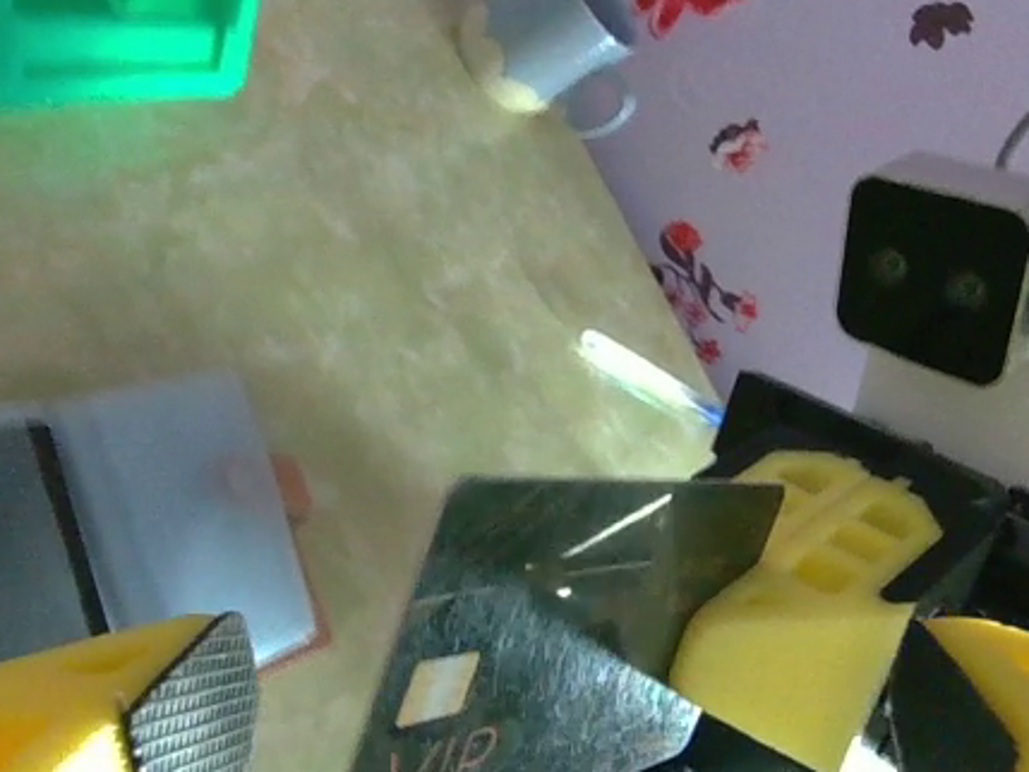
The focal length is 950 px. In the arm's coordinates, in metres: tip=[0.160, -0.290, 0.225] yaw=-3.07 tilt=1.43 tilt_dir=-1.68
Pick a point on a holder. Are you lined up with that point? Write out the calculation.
Holder: at (61, 540)
Going straight down, the gripper lands at: (412, 671)
Error right in the picture ≈ 0.016 m, after correcting for the viewing angle (in raw pixels, the point is left of the landing spot)
Error up in the picture ≈ 0.097 m
Picture right, in the arm's axes = (cos(yaw), sin(yaw)) = (cos(-3.07), sin(-3.07)) = (-0.997, -0.072)
Picture up, in the arm's axes = (-sin(yaw), cos(yaw)) = (0.072, -0.997)
Move = error right · picture right + error up · picture up = 0.016 · (-0.997, -0.072) + 0.097 · (0.072, -0.997) = (-0.009, -0.098) m
Goal = tip + move = (0.160, -0.290) + (-0.009, -0.098) = (0.151, -0.388) m
Distance to move = √((-0.009)² + (-0.098)²) = 0.098 m
Lined up (within 0.02 m)? 0.098 ≥ 0.02, so no
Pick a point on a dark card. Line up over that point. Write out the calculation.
Dark card: at (516, 698)
Going straight down, the gripper lands at: (412, 671)
Error right in the picture ≈ 0.024 m
Error up in the picture ≈ 0.007 m, after correcting for the viewing angle (in raw pixels, the point is below the landing spot)
Picture right, in the arm's axes = (cos(yaw), sin(yaw)) = (cos(-3.07), sin(-3.07)) = (-0.997, -0.072)
Picture up, in the arm's axes = (-sin(yaw), cos(yaw)) = (0.072, -0.997)
Move = error right · picture right + error up · picture up = 0.024 · (-0.997, -0.072) + 0.007 · (0.072, -0.997) = (-0.023, -0.009) m
Goal = tip + move = (0.160, -0.290) + (-0.023, -0.009) = (0.137, -0.299) m
Distance to move = √((-0.023)² + (-0.009)²) = 0.025 m
Lined up to begin with (within 0.02 m)? 0.025 ≥ 0.02, so no
